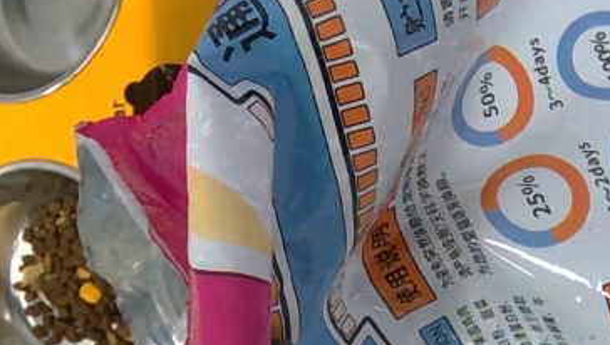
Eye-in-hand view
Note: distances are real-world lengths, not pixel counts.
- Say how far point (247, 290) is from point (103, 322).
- 12.1 inches
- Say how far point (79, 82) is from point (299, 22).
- 10.1 inches
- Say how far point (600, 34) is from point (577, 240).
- 2.3 inches
